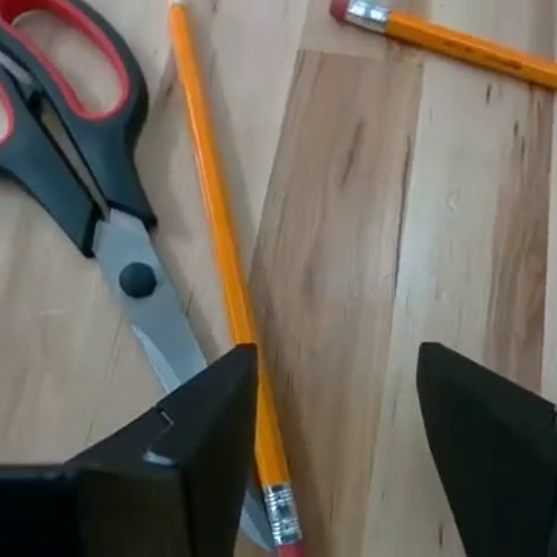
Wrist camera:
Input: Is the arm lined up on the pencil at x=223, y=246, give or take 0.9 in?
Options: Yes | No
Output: No
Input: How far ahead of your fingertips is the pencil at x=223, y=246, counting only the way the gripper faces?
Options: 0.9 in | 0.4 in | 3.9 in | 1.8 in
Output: 1.8 in
